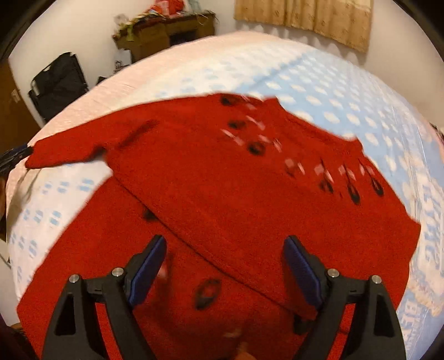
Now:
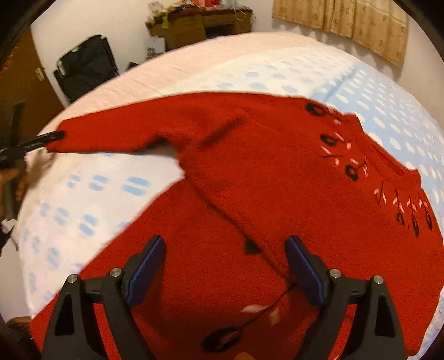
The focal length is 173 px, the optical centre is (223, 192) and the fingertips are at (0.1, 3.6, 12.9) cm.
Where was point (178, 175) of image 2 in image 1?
[111, 173]
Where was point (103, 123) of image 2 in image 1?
[68, 140]
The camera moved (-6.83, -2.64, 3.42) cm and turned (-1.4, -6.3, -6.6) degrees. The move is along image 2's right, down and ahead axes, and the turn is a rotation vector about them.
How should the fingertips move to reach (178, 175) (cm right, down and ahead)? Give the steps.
Same point in image 1: (111, 173)
Lens distortion: too large to triangulate
Depth ~ 15.5 cm
Right of the camera ~ -4.2 cm
Down from the camera ~ -1.5 cm
Offset = (right, down, depth) - fingertips = (-4.2, -1.5, 15.5) - (0.1, 3.6, 12.9) = (-4.3, -5.1, 2.6) cm
Would the fingertips close on that exact spot? no
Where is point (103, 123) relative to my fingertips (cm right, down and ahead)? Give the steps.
Same point in image 1: (68, 140)
Lens distortion: too large to triangulate
Depth ~ 21.0 cm
Right of the camera ~ -19.0 cm
Down from the camera ~ -10.9 cm
Offset = (right, down, depth) - fingertips = (-19.0, -10.9, 21.0) - (0.1, 3.6, 12.9) = (-19.1, -14.5, 8.1) cm
Would the fingertips close on that exact spot? no
